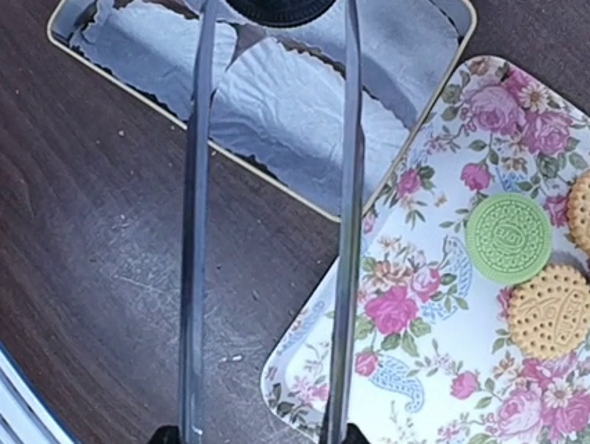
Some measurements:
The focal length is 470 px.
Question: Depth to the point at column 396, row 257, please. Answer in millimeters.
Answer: It's 232 mm away.

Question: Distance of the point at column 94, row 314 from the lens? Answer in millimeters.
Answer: It's 258 mm away.

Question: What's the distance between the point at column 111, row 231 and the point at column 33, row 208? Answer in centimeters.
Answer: My estimate is 6.0 cm.

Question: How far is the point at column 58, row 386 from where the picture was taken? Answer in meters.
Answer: Estimated at 0.263 m.

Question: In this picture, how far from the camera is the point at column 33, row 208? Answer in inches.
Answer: Roughly 10.4 in from the viewpoint.

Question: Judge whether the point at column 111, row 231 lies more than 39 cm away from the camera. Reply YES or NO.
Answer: NO.

